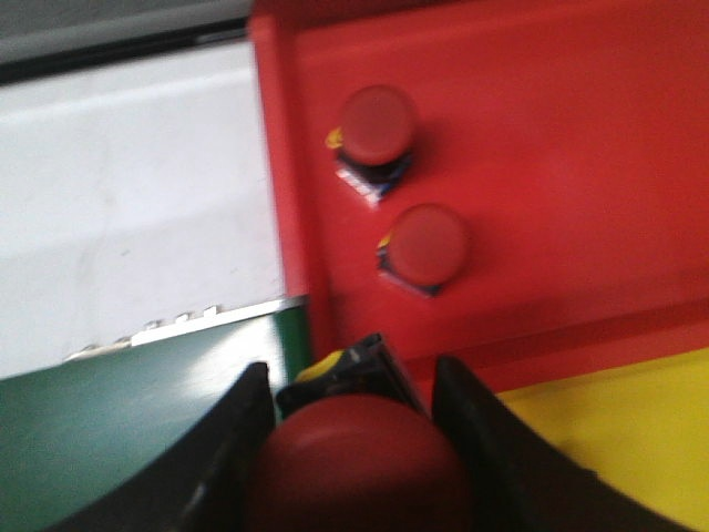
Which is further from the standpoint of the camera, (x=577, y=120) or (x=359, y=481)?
(x=577, y=120)

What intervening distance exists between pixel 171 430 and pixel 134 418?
0.058ft

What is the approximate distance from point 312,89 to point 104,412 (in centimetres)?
21.7

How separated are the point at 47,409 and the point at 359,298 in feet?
0.542

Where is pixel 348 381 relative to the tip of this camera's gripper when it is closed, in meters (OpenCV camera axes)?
(-0.004, -0.004, 0.001)

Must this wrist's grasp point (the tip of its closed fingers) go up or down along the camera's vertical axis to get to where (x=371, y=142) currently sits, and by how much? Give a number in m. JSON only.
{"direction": "up", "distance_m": 0.084}

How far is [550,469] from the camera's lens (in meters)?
0.073

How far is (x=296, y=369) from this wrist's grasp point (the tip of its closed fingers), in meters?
0.139

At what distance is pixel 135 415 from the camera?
25.0 centimetres

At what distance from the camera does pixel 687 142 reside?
0.329m

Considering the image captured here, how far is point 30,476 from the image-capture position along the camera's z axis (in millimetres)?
247

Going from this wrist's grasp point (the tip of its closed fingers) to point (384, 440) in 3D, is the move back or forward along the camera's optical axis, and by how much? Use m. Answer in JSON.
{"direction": "back", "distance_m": 0.028}

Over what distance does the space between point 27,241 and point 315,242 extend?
0.576 feet

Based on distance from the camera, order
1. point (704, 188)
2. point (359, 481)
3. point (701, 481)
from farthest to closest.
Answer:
1. point (704, 188)
2. point (701, 481)
3. point (359, 481)

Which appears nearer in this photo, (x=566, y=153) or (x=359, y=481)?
(x=359, y=481)

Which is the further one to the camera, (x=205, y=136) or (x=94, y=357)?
(x=205, y=136)

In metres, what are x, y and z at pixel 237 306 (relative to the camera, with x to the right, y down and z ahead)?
(-0.066, 0.031, 0.320)

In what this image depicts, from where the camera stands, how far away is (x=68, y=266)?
0.329 meters

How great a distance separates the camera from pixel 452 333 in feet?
1.035

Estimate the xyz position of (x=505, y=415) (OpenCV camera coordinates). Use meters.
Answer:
(0.025, 0.026, 0.088)

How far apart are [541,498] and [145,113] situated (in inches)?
13.29

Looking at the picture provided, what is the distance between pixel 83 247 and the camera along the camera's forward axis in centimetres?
33.1

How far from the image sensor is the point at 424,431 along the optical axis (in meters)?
0.091

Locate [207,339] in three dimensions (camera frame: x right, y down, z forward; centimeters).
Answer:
(-6.6, 4.0, 25.3)

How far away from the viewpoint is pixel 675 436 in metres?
0.304

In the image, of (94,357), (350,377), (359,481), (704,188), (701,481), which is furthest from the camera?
(704,188)
